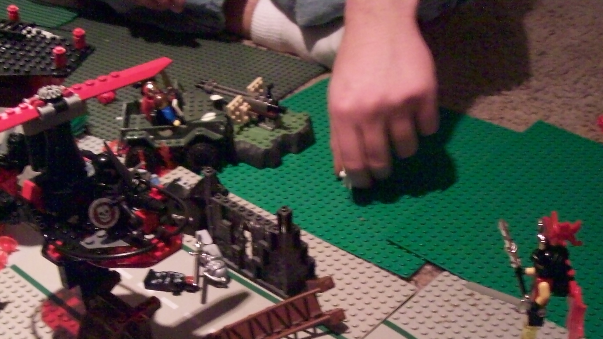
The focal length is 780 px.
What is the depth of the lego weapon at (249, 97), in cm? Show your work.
Edge pixels: (195, 85), (285, 111)
True size: about 8.7 cm
Apparent size = sqrt((285 - 195)^2 + (111 - 85)^2) = 94 px
Depth = focal length * true size / apparent size = 780 * 8.7 / 94 = 72.2 cm
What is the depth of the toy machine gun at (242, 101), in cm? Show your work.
Edge pixels: (195, 85), (285, 111)
True size: about 8.7 cm
Apparent size = sqrt((285 - 195)^2 + (111 - 85)^2) = 94 px
Depth = focal length * true size / apparent size = 780 * 8.7 / 94 = 72.2 cm
